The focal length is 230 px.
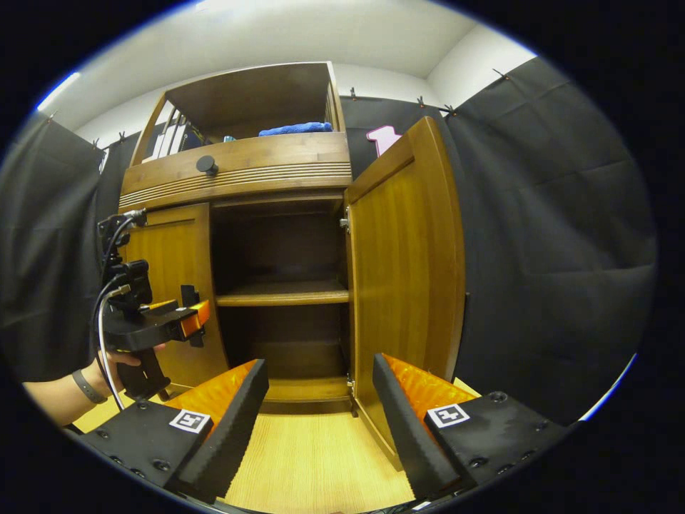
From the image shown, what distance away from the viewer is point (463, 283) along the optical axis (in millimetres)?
153

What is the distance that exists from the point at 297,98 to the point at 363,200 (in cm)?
79.7

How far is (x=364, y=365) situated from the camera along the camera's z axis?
37.3 centimetres

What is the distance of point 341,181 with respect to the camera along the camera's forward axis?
440 millimetres

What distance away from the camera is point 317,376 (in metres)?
0.577

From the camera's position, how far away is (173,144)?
0.487 metres

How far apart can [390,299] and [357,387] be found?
0.301 metres

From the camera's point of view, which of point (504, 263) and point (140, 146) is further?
point (504, 263)

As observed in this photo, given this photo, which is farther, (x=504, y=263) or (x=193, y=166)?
(x=504, y=263)

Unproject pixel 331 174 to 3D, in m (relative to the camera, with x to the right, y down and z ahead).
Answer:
(-0.019, -0.191, 0.440)

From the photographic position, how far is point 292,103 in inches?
30.22

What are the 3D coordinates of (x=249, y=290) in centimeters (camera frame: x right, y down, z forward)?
(-23.5, 9.8, 54.1)

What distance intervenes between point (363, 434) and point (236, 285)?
0.582 m

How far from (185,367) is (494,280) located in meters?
1.325

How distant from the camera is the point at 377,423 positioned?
301mm

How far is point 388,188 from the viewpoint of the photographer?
0.254 meters

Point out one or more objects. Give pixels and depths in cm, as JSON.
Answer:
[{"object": "shoe cabinet", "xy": [256, 171], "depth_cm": 42.3}, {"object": "blue cloth", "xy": [293, 129], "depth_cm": 48.0}, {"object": "top shelf", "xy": [256, 106], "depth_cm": 74.7}]

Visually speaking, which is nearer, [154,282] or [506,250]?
[154,282]
